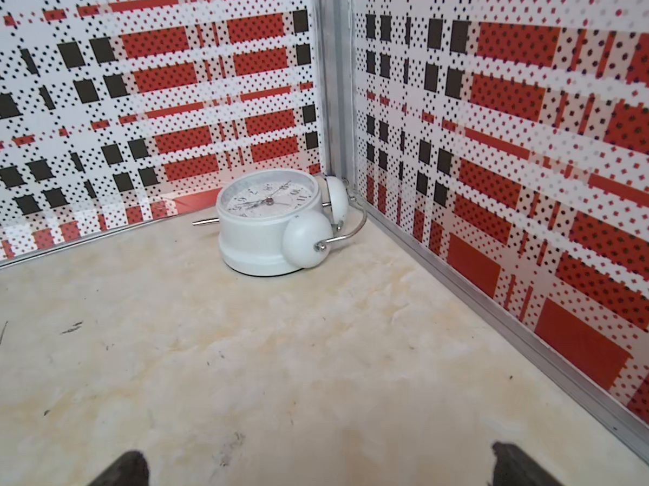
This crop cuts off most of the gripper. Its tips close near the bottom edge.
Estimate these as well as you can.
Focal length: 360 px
Along the approach vector, what's the offset from the TCP to the white alarm clock at (x=277, y=236)?
Answer: 245 mm
which way to nudge the arm for the white alarm clock at (x=277, y=236), left or right
Answer: Left
